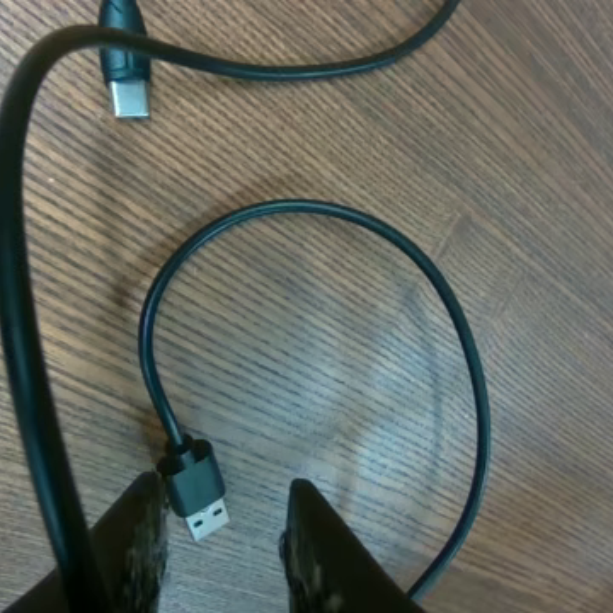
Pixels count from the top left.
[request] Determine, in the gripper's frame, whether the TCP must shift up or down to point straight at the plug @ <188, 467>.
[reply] Shift down.
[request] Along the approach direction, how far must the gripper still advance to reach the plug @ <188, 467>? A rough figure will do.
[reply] 4 centimetres.
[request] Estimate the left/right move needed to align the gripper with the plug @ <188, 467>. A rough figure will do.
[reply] Left by 1 centimetre.
